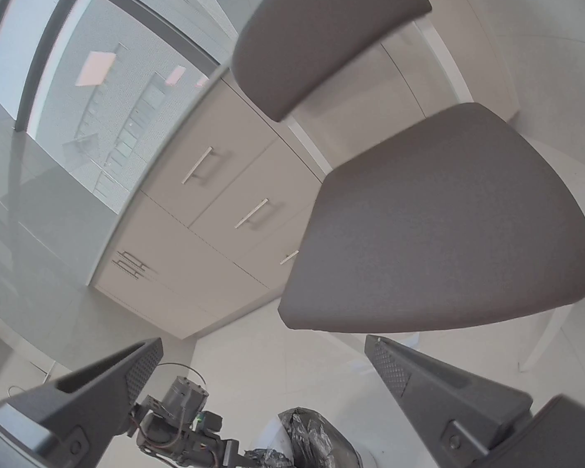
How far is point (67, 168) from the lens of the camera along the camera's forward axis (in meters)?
0.932

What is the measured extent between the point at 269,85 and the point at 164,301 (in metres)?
1.048

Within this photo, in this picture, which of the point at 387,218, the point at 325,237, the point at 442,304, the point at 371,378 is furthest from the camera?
the point at 371,378

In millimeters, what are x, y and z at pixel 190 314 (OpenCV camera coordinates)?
(-529, 428, 1006)

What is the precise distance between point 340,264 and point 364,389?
0.485m

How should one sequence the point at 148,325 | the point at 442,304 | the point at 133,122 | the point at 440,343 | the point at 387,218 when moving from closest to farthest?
the point at 442,304, the point at 387,218, the point at 440,343, the point at 133,122, the point at 148,325

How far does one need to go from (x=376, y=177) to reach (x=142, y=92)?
1153mm

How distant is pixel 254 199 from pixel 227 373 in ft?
2.748

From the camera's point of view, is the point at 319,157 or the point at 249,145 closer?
the point at 319,157

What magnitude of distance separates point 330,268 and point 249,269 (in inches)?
23.97

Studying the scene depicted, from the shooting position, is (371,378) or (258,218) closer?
(371,378)

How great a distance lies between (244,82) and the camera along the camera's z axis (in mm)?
391

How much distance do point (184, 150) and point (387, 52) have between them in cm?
62.3

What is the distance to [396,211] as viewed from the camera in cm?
26.1

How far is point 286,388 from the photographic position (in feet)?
2.176

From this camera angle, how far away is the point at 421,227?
21.8 centimetres

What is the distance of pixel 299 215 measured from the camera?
712mm

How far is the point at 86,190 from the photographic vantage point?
1056 mm

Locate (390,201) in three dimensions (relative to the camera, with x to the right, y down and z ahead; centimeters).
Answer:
(13.4, -4.4, 28.1)

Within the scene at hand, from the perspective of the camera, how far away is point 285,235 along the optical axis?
753mm

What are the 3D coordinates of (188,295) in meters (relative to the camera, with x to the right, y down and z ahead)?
(-0.486, 0.292, 0.913)

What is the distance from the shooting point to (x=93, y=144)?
2.891ft

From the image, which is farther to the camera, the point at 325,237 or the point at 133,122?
the point at 133,122
